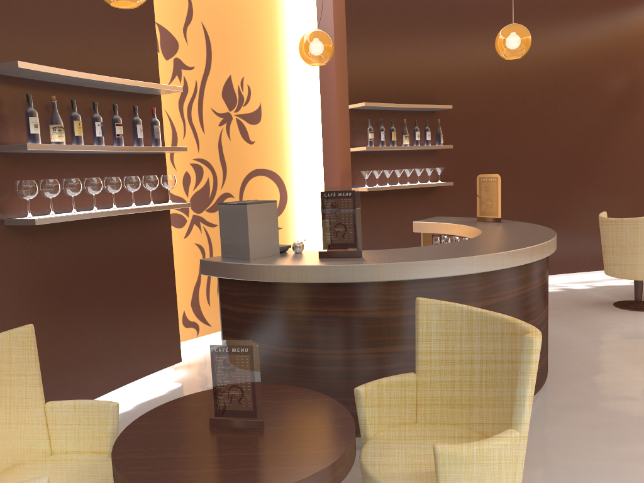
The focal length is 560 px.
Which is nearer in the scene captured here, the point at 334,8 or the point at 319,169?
the point at 334,8

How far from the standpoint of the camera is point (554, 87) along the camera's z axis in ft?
23.3

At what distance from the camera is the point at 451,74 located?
21.6 feet

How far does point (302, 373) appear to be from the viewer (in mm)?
3210

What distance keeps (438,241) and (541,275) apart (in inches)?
56.8

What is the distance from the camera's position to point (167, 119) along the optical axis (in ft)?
17.1

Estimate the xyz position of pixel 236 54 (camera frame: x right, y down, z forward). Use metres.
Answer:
(-0.88, -1.92, 5.74)

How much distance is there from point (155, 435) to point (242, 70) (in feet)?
14.8

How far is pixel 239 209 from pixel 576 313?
4172 millimetres

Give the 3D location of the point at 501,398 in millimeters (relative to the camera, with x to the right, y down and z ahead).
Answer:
(735, 643, 2284)

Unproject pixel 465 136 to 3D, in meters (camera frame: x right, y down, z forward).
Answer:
(1.73, -1.27, 6.75)

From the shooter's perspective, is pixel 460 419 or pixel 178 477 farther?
pixel 460 419

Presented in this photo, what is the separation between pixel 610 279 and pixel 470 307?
19.5 ft

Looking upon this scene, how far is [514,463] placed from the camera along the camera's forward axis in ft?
6.42

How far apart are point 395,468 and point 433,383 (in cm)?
49

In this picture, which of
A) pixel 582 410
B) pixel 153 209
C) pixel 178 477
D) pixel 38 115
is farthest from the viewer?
pixel 153 209

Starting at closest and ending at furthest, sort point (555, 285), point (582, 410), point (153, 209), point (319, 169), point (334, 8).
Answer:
point (582, 410) < point (153, 209) < point (334, 8) < point (319, 169) < point (555, 285)

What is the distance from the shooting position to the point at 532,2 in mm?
6881

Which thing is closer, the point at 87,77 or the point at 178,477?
the point at 178,477

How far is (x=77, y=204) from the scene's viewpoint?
3.73 m

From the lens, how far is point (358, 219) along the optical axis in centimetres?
323

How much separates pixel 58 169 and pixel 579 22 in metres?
6.48

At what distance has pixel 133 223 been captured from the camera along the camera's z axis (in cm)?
415
